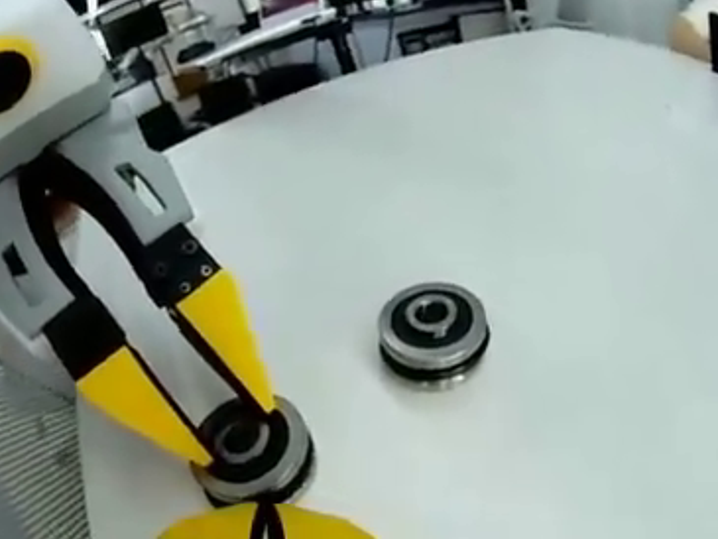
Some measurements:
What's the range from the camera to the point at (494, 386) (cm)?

14.8

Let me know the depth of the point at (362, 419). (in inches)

5.8

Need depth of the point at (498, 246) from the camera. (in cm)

21.5

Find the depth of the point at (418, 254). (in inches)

8.7

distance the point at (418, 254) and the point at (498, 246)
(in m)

0.045

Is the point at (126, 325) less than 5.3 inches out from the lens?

no

